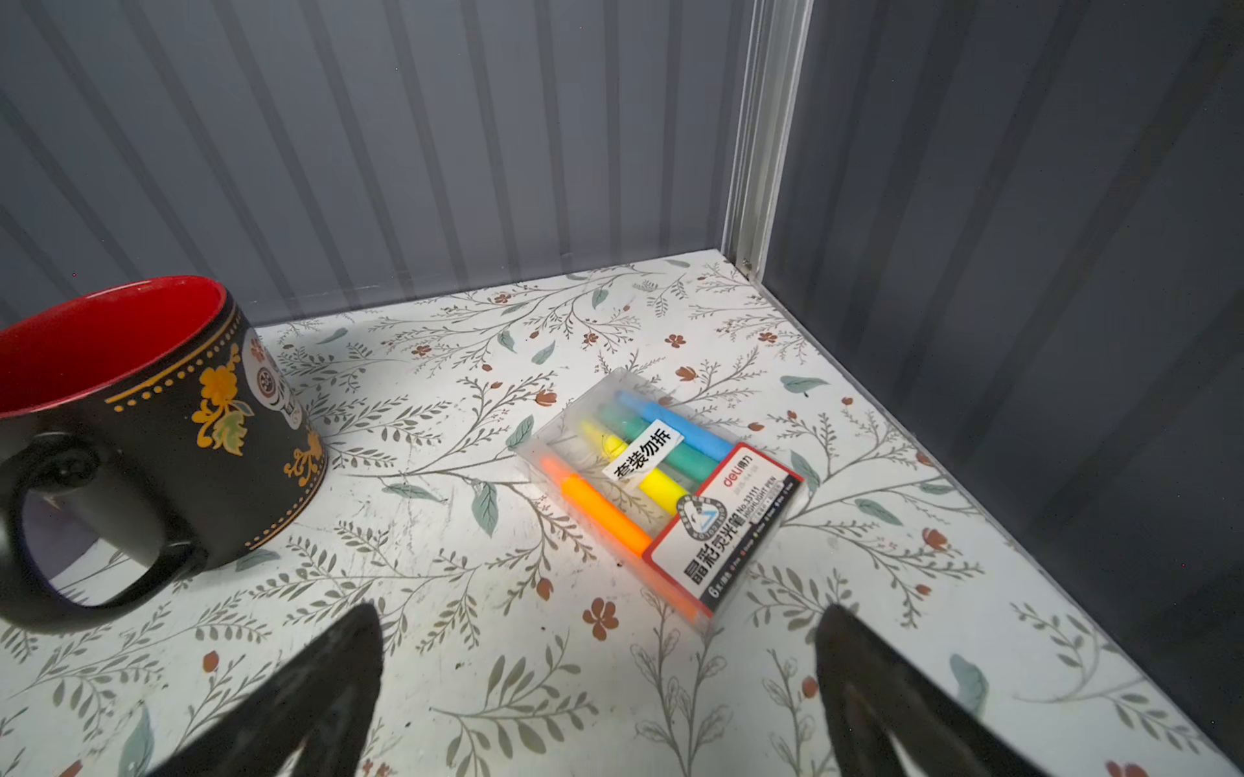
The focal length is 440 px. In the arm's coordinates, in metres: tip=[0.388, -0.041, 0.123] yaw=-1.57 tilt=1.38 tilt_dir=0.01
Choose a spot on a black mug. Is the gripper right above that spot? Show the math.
Black mug: at (135, 416)
Spot straight below the gripper: (606, 776)
Gap right in the image ≈ -0.192 m
Gap up in the image ≈ 0.093 m
Image right, in the arm's axes = (cos(yaw), sin(yaw)) = (cos(-1.57), sin(-1.57)) = (0.001, -1.000)
Image up, in the arm's axes = (-sin(yaw), cos(yaw)) = (1.000, 0.001)
Move = gap right * image right + gap up * image up = -0.192 * (0.001, -1.000) + 0.093 * (1.000, 0.001) = (0.093, 0.192) m
Goal = tip + move = (0.388, -0.041) + (0.093, 0.192) = (0.481, 0.151) m
Length of the move = sqrt(0.093^2 + 0.192^2) = 0.213 m
Lined up (within 0.02 m)? 0.213 >= 0.02, so no
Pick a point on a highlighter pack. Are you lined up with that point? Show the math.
Highlighter pack: at (666, 484)
Spot straight below the gripper: (606, 776)
Gap right in the image ≈ 0.035 m
Gap up in the image ≈ 0.110 m
Image right, in the arm's axes = (cos(yaw), sin(yaw)) = (cos(-1.57), sin(-1.57)) = (0.001, -1.000)
Image up, in the arm's axes = (-sin(yaw), cos(yaw)) = (1.000, 0.001)
Move = gap right * image right + gap up * image up = 0.035 * (0.001, -1.000) + 0.110 * (1.000, 0.001) = (0.110, -0.035) m
Goal = tip + move = (0.388, -0.041) + (0.110, -0.035) = (0.498, -0.076) m
Length of the move = sqrt(0.110^2 + (-0.035)^2) = 0.115 m
Lined up (within 0.02 m)? 0.115 >= 0.02, so no
